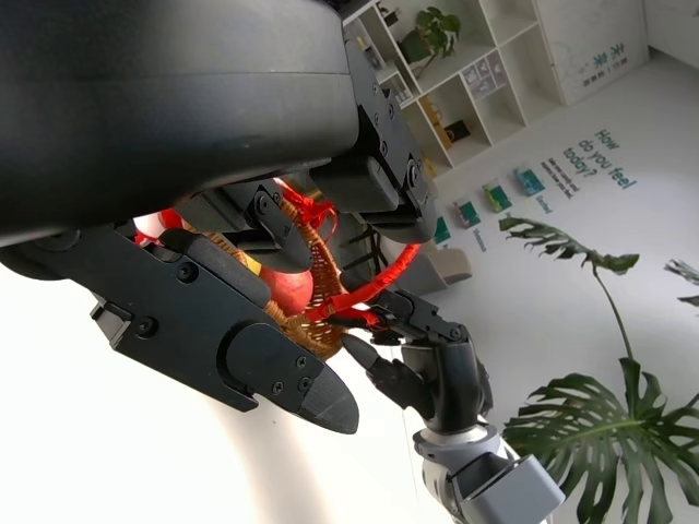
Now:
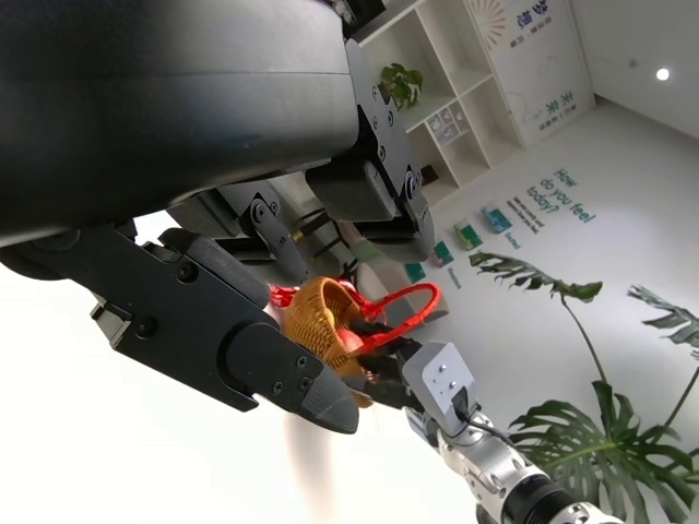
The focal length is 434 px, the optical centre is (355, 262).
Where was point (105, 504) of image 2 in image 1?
[112, 508]
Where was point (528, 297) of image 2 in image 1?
[557, 265]
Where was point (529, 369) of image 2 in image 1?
[550, 337]
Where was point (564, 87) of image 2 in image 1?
[615, 38]
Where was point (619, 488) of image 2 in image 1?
[638, 466]
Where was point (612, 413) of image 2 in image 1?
[637, 391]
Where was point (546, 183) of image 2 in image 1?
[585, 145]
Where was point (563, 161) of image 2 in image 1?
[606, 120]
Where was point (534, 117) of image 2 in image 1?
[579, 71]
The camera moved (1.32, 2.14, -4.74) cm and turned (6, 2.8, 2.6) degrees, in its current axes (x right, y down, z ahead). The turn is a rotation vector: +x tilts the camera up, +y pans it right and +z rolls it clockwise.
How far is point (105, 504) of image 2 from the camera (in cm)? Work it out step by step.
Same point in image 1: (112, 508)
Lens distortion: small
With the camera's turn undone = (112, 508) rotated by (-6, -2.8, -2.6) degrees = (78, 594)
Shift in y = 594 - 504 = 90 px
Pixels from centre = 594 - 262 = 332 px
Depth = (focal length * move down - pixels from centre * move ahead) / shift = (434 * 2.14 - 332 * (-4.74)) / 90 = (928.76 - (-1573.68)) / 90 = 2502.44 / 90 = 27.8 cm
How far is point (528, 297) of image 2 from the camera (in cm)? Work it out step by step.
Same point in image 1: (557, 265)
Lens distortion: small
With the camera's turn undone = (557, 265) rotated by (-6, -2.8, -2.6) degrees = (534, 302)
Shift in x = 534 - 528 = 6 px, too small to triangulate
Estimated depth: about 305.6 cm
